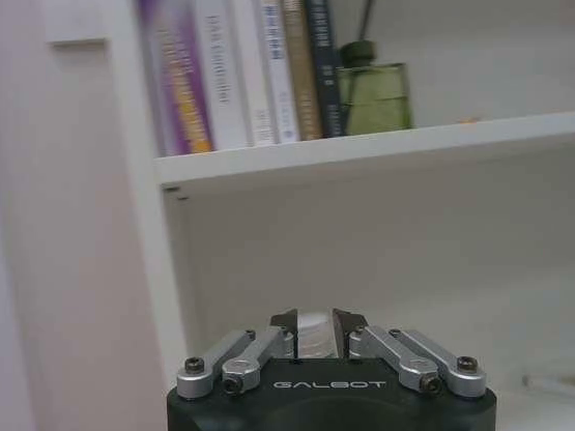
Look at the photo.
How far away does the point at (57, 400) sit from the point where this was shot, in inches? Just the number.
19.9
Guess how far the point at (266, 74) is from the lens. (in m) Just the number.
0.353
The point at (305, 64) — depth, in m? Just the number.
0.359
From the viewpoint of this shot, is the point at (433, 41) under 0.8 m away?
Yes
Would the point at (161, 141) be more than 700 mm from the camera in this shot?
No
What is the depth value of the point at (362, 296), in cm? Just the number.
56.6
